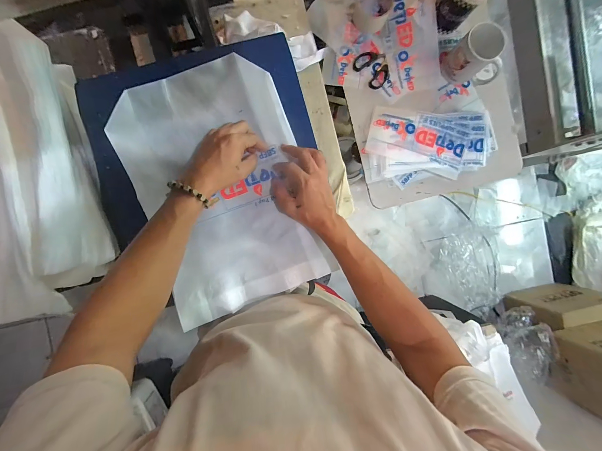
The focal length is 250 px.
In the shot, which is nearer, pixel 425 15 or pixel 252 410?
pixel 252 410

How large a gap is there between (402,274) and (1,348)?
216.8 centimetres

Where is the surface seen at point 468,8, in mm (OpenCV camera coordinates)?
(353, -459, 534)

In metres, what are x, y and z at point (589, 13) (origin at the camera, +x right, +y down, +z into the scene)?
(0.858, -0.630, 0.752)

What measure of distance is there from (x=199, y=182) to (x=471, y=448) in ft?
1.320

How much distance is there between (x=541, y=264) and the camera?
137.9cm

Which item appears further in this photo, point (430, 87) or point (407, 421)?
point (430, 87)

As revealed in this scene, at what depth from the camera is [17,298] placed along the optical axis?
0.385 metres

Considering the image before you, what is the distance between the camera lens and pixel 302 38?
579 millimetres

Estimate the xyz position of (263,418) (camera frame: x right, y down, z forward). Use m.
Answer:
(-0.029, 0.151, 0.197)

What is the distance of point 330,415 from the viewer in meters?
0.213

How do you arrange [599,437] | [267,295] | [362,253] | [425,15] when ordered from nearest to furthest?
1. [362,253]
2. [267,295]
3. [425,15]
4. [599,437]

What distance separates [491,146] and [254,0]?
2.125ft

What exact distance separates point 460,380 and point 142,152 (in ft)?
1.824

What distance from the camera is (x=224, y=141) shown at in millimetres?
371

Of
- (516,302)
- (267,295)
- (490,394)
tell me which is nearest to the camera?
(490,394)

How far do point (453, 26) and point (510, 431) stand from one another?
2.465ft

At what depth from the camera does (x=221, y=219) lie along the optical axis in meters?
0.448

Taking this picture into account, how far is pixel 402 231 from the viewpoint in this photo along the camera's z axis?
4.406 feet

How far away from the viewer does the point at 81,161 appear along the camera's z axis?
466 millimetres

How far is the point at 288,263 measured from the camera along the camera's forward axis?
468 mm

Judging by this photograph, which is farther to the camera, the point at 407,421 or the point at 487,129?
the point at 487,129

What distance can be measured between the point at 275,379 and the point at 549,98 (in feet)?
3.111
